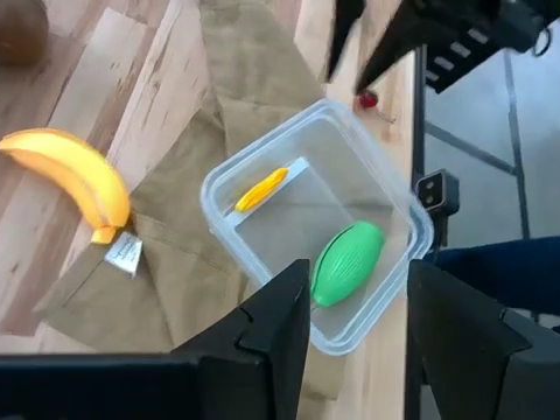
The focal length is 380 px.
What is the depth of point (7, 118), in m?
0.275
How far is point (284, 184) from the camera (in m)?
0.373
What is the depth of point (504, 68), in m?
2.594
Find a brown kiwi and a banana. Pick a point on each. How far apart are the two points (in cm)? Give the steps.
Brown kiwi: at (6, 23), depth ≈ 25.8 cm
Banana: at (44, 149), depth ≈ 25.8 cm
Difference in the image plane ≈ 9.1 cm
Depth difference = 25.8 − 25.8 = 0.0 cm
Total distance = √(difference in the image plane² + depth difference²) = √(9.1² + 0.0²) = 9.1 cm
